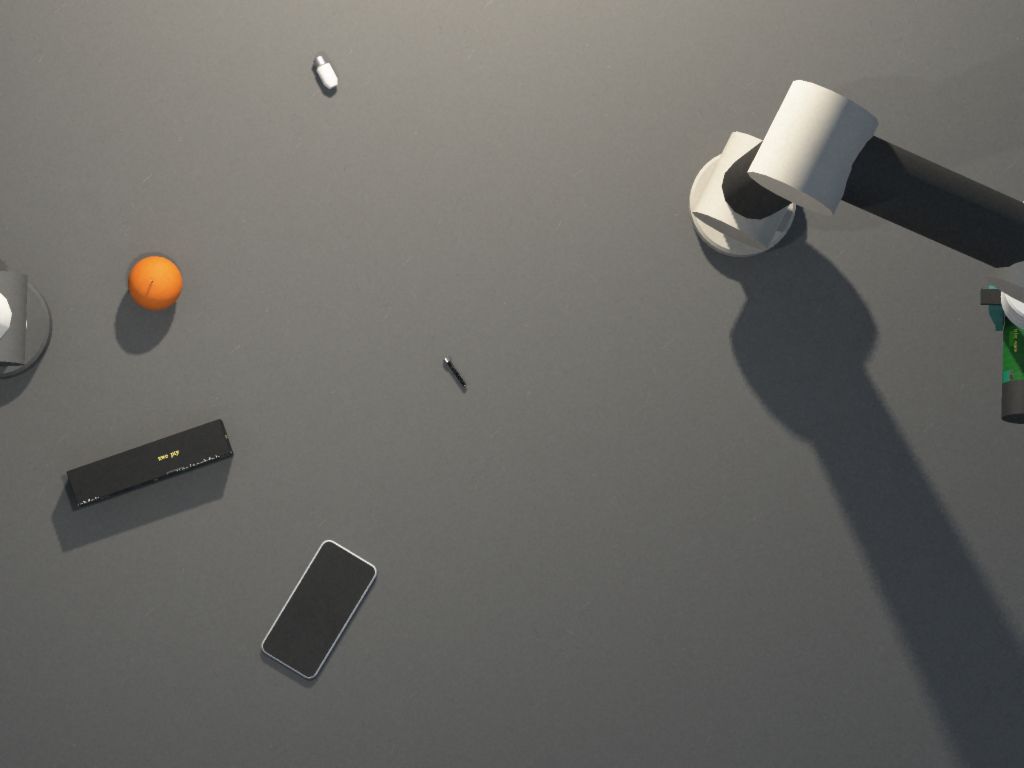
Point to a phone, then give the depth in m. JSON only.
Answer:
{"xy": [319, 609], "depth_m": 3.930}

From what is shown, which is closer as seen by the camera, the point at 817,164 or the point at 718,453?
the point at 817,164

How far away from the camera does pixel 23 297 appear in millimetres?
3833

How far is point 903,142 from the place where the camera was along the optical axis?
156.56 inches

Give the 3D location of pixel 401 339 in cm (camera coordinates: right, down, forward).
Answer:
(-13.7, -5.5, 396.0)

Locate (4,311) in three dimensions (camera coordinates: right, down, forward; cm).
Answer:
(-59.6, -8.5, 376.4)

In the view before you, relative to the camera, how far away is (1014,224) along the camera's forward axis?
3392 millimetres

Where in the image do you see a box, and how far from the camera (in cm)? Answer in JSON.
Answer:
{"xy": [149, 462], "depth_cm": 391.0}

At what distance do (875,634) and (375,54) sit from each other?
3.107 ft

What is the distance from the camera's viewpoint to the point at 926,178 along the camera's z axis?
335.7cm

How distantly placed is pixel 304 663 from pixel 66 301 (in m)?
0.536

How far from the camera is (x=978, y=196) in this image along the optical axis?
338.1cm

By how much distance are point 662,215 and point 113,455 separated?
2.420ft

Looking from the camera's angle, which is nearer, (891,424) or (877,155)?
(877,155)

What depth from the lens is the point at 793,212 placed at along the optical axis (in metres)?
3.938

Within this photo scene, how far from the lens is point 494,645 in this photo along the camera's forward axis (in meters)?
3.936

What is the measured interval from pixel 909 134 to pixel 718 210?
0.331 m

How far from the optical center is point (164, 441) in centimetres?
391.2
